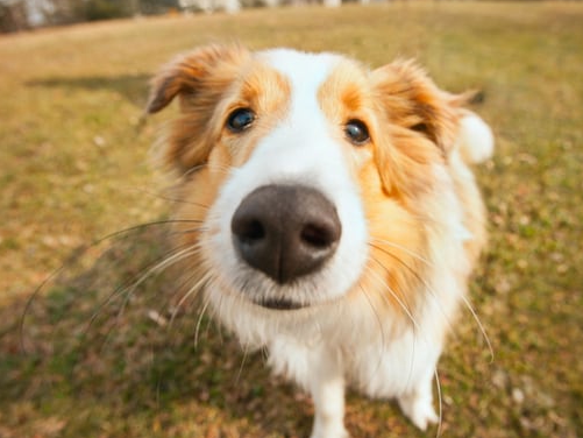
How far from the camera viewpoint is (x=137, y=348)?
348 cm

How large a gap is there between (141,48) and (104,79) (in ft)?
19.1

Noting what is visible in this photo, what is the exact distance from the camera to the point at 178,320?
3.63 metres

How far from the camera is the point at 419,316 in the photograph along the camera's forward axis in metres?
2.14

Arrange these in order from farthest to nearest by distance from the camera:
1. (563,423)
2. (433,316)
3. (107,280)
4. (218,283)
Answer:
(107,280) → (563,423) → (433,316) → (218,283)

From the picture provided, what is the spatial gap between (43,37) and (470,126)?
1274 inches

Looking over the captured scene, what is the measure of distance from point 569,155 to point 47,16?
4410 cm

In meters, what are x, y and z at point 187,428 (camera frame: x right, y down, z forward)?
(-0.78, 1.58, 2.88)

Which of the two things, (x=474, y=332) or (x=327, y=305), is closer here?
(x=327, y=305)

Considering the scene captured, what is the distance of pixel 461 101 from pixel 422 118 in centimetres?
38

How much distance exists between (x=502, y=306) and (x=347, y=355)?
2.07 metres

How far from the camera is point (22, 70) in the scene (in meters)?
15.6

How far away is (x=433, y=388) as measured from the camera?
2946mm

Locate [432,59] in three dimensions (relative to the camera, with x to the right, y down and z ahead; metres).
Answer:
(4.19, -4.70, 11.09)

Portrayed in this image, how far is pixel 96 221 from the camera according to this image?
5362 mm

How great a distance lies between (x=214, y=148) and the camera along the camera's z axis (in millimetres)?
2168

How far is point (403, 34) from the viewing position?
14967mm

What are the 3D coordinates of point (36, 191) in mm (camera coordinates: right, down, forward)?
(-4028, -428, 6277)

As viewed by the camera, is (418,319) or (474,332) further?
(474,332)

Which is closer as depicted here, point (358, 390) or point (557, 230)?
point (358, 390)

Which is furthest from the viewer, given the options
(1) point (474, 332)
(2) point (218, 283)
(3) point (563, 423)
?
(1) point (474, 332)

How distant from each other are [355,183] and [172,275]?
1997 millimetres

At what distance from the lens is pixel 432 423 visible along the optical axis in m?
2.69
